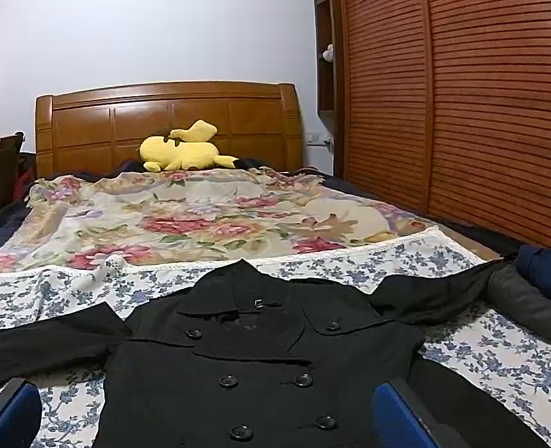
I need to know which of the spot at (365, 183) and the spot at (282, 298) is farther from the camera.
a. the spot at (365, 183)
b. the spot at (282, 298)
Answer:
a
Tell me the distance from the viewpoint to the spot at (241, 4).
a. 8.84 m
b. 4.13 m
c. 1.93 m
Answer:
c
Distance of the spot at (460, 422) from the lens?
a. 0.35 m
b. 0.24 m
Answer:
a
The spot at (293, 20) or the spot at (491, 436), farther from camera?
a. the spot at (293, 20)
b. the spot at (491, 436)
Answer:
a
How much distance separates the camera from the spot at (41, 198)?
a. 3.32 m
b. 2.15 m
c. 1.40 m
Answer:
c
